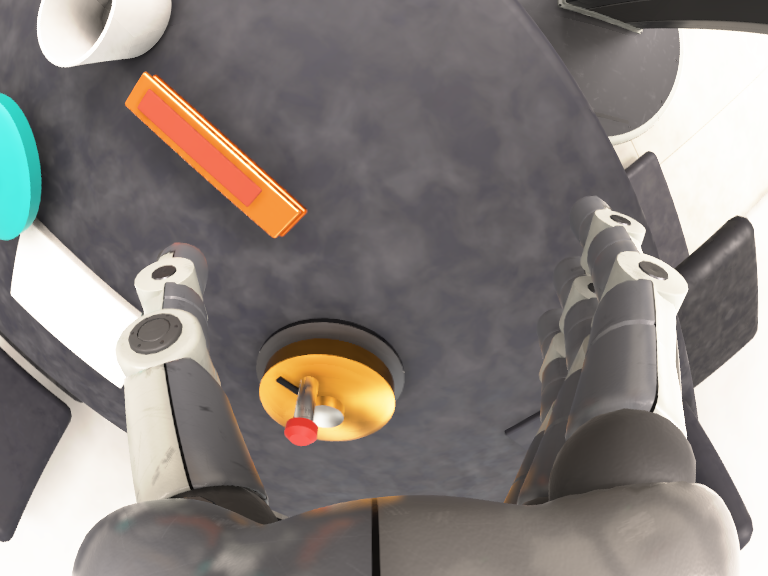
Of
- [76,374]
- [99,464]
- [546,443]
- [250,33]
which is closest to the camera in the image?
[546,443]

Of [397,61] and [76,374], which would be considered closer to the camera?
[397,61]

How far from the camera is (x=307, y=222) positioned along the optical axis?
34.8 cm

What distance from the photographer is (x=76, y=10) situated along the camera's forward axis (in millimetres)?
175

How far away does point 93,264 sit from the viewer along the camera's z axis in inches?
14.36

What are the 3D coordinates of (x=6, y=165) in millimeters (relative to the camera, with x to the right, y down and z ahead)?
(-394, -128, 226)

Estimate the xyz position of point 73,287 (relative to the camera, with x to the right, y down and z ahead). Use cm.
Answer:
(-40.8, -0.1, 36.7)

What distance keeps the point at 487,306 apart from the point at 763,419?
4.040ft

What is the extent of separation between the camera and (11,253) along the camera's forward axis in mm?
347

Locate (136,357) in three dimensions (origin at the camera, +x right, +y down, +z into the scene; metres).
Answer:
(-0.069, 0.019, 0.086)

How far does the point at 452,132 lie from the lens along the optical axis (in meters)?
0.303

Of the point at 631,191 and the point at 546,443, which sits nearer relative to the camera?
the point at 546,443

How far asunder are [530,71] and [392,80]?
0.403ft

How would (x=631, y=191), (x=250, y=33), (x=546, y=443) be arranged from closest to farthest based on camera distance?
(x=546, y=443), (x=250, y=33), (x=631, y=191)

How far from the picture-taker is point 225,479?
0.063 metres

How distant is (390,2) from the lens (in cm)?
24.0

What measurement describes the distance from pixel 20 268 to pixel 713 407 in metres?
1.803

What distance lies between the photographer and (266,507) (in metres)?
0.067

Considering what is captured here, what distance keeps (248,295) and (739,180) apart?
1.875m

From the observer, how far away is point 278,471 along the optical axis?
0.605m

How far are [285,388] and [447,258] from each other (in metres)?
0.229

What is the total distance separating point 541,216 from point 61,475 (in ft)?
5.002
